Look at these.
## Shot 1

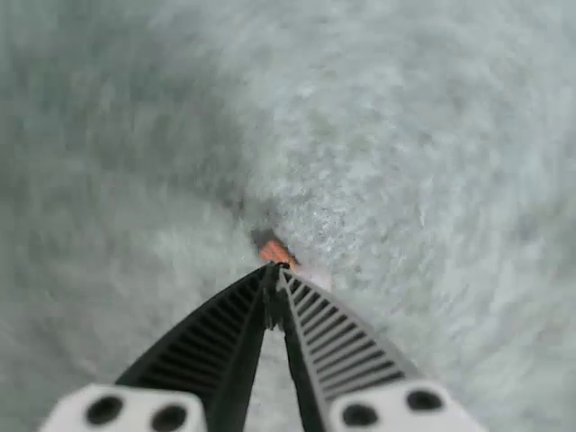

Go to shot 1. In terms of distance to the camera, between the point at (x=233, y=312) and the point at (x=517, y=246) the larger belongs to the point at (x=517, y=246).
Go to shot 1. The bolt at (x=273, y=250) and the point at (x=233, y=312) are 49 millimetres apart.
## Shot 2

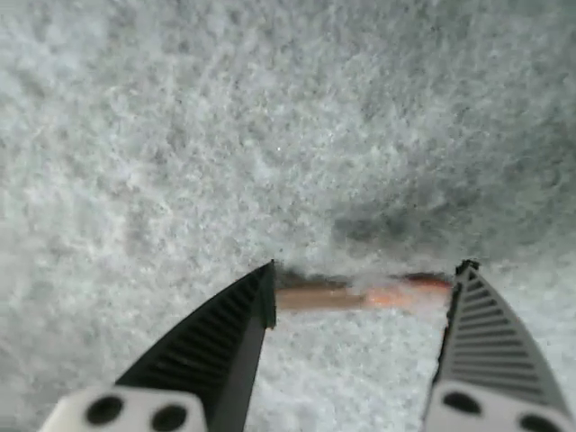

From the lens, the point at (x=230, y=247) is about 144 millimetres away.
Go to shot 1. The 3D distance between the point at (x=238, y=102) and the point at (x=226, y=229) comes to 47 millimetres.
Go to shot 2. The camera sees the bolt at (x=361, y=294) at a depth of 153 millimetres.
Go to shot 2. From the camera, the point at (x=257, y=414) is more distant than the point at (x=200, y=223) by 46 millimetres.
